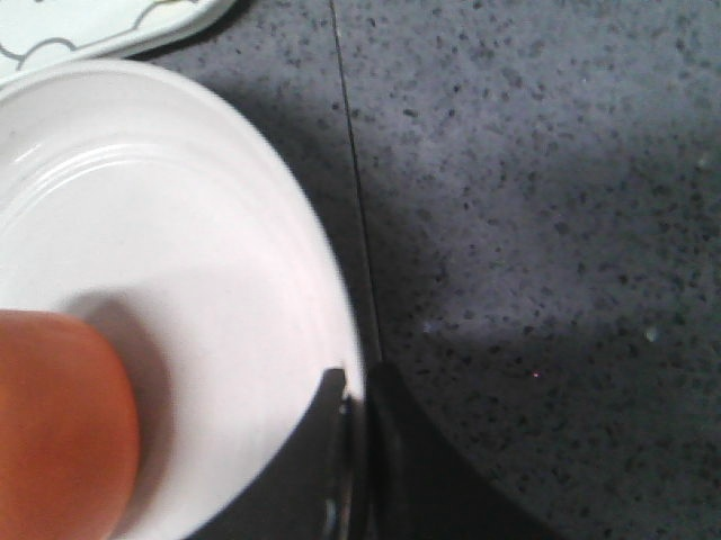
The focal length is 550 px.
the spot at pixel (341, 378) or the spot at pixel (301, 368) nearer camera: the spot at pixel (341, 378)
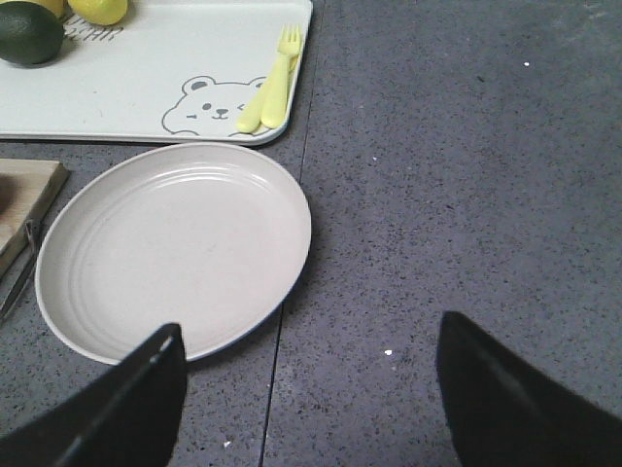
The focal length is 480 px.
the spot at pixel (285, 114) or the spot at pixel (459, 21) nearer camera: the spot at pixel (285, 114)
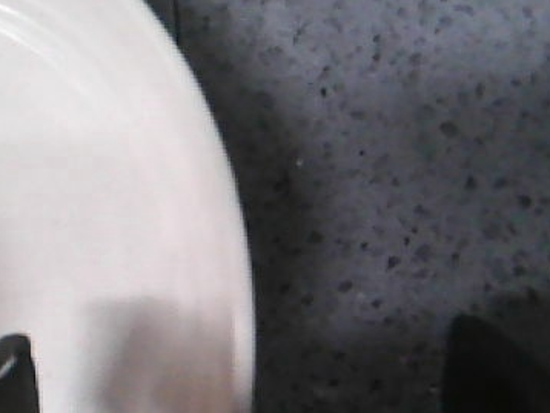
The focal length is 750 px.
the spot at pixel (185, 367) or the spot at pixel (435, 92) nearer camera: the spot at pixel (185, 367)
